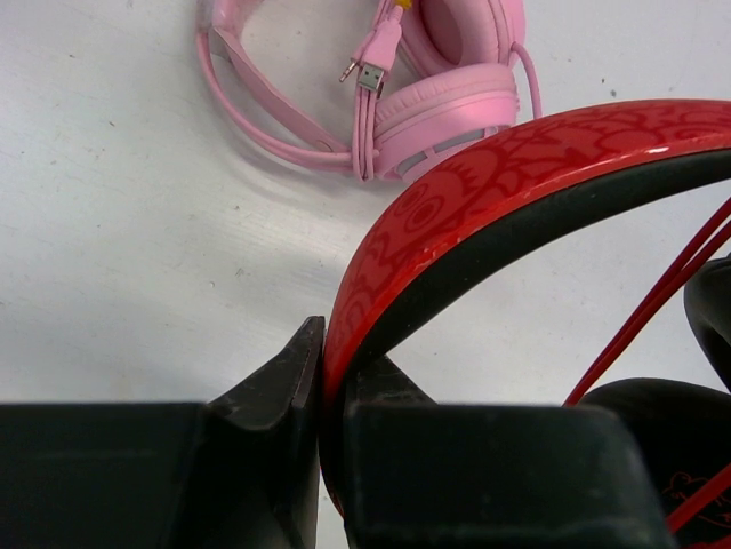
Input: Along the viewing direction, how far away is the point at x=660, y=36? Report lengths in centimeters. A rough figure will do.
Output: Approximately 43 cm.
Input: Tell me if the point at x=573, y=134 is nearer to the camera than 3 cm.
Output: no
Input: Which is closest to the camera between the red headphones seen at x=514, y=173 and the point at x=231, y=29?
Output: Pretty sure it's the red headphones seen at x=514, y=173.
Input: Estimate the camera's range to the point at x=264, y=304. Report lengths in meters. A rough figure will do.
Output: It's 0.32 m away.
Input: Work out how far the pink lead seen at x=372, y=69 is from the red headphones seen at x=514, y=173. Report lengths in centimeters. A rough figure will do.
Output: ~20 cm
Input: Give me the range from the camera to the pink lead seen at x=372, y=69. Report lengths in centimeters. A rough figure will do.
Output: Somewhere near 26 cm.
